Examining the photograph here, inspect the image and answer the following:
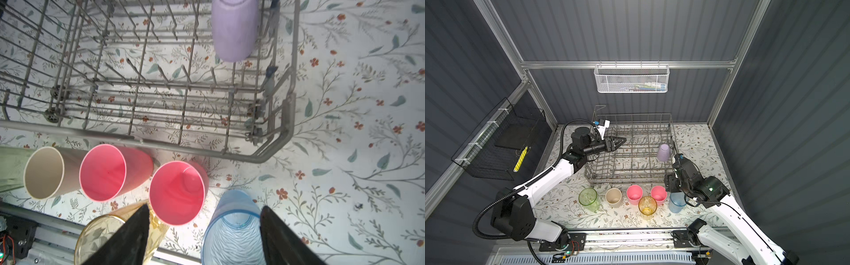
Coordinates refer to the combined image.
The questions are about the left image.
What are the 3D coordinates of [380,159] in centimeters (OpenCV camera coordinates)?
(30.2, 4.8, 25.6)

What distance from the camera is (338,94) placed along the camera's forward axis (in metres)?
0.282

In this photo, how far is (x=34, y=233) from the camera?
1.106 feet

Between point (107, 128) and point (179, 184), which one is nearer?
point (179, 184)

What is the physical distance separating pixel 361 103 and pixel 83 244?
47.6 centimetres

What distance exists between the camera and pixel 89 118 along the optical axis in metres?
0.353

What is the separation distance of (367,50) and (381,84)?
69 millimetres

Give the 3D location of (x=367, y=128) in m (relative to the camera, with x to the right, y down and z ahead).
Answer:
(0.291, -0.003, 0.266)

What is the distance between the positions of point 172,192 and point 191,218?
7.6 centimetres

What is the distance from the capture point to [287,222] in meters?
0.263

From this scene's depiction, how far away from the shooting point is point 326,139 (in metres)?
0.274

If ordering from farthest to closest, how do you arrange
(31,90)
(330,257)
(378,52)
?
(31,90)
(378,52)
(330,257)

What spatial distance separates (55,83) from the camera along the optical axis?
35.3 cm

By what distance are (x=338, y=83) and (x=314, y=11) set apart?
0.501ft

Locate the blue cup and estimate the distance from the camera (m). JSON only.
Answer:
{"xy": [231, 229], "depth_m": 0.273}

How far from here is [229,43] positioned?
230 millimetres

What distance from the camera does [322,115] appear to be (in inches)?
11.05

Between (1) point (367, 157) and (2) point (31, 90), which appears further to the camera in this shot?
(2) point (31, 90)
